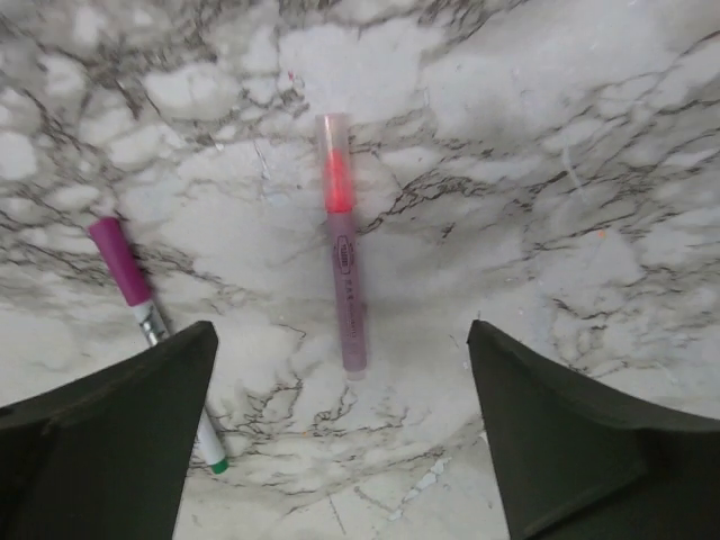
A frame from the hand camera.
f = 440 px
(1) So how far away from us is pixel (381, 37) in this picture?
Solution: 17.4 centimeters or so.
(2) So how far away from us is pixel (621, 223) in this picture?
Solution: 19.0 centimeters or so.
(3) So how far away from us is pixel (657, 215) in this picture?
Solution: 18.8 centimeters or so.
(4) So how far away from us is pixel (412, 105) in this picture?
Solution: 18.1 centimeters or so.
(5) So how far away from us is pixel (635, 204) in this picture?
Solution: 18.7 centimeters or so.
